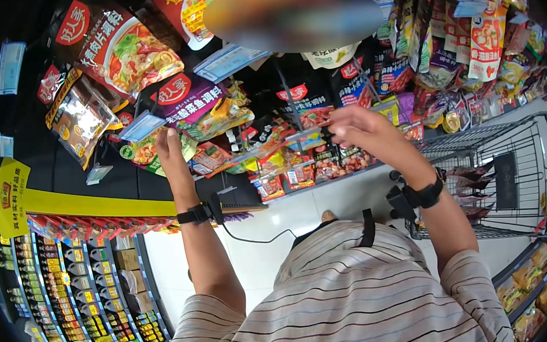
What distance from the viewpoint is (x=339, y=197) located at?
1258 mm

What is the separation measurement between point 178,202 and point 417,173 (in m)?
0.432

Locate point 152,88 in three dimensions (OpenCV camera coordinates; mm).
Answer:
(-238, -163, 319)

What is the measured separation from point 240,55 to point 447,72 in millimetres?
760

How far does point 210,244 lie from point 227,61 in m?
0.325

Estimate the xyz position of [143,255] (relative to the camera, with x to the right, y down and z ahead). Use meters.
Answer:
(-1.609, 1.034, 1.944)

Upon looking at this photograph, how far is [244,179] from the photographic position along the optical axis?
4.101ft

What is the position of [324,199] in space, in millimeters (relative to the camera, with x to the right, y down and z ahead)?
(342, 191, 1308)

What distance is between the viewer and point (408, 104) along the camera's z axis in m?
0.670

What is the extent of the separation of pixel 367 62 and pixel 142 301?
2775 mm

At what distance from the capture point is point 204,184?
80.8 centimetres

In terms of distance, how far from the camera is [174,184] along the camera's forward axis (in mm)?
372

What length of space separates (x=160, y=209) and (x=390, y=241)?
723 mm

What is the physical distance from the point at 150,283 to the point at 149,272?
14.6cm

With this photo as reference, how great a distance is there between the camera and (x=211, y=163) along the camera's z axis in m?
0.716

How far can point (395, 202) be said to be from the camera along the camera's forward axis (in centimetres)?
28.7

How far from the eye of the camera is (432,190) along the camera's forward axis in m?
0.235

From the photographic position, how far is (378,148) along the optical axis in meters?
0.269
